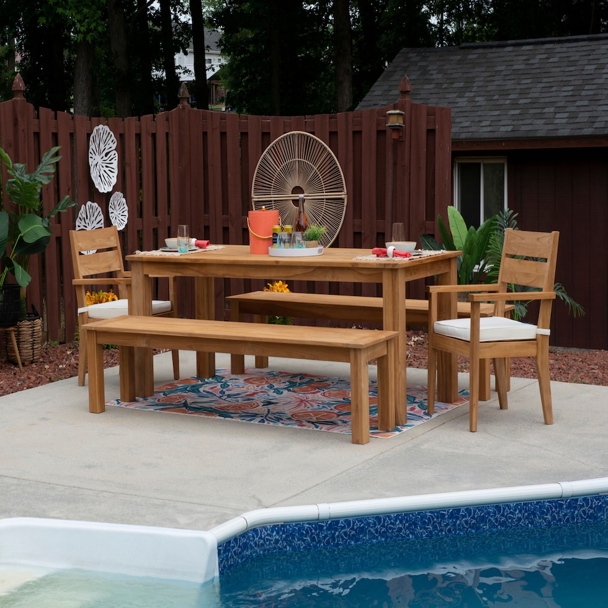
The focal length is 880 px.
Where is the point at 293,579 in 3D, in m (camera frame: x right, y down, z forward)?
(-0.04, 1.06, 3.37)

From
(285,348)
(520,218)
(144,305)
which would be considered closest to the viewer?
(285,348)

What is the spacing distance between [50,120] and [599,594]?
235 inches

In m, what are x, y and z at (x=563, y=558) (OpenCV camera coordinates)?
(1.06, 1.04, 3.57)

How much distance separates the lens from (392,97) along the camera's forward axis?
36.7 feet

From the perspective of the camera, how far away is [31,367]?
22.6 feet

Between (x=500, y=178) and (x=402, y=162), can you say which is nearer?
(x=402, y=162)

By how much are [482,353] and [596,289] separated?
18.8 ft

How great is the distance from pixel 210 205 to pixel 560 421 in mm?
4660

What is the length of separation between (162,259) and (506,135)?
18.5 feet

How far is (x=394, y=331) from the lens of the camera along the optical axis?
16.6ft

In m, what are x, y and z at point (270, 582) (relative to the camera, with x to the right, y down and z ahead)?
(-0.13, 1.06, 3.34)

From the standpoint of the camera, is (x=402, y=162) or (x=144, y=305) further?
(x=402, y=162)

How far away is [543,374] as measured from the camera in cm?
504

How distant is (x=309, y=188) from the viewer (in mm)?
8453

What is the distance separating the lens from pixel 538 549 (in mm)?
3623

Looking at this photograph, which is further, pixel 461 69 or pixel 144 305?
pixel 461 69

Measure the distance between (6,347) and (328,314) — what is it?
8.76 ft

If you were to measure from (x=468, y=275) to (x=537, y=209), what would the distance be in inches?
118

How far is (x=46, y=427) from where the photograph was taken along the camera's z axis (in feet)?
16.8

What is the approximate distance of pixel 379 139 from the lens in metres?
8.21

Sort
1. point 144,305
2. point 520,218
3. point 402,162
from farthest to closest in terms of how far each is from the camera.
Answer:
point 520,218
point 402,162
point 144,305

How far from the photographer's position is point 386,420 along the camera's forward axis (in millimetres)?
4988
